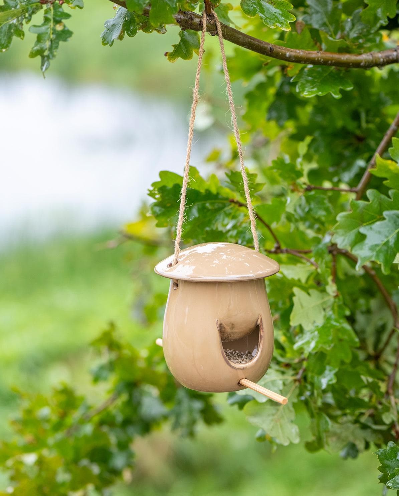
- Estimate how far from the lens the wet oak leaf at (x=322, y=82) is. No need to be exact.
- 104 cm
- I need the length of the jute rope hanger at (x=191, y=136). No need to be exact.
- 29 cm
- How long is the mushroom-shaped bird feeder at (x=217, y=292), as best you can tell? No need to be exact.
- 44 cm
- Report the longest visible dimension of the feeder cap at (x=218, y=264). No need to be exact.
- 14 cm
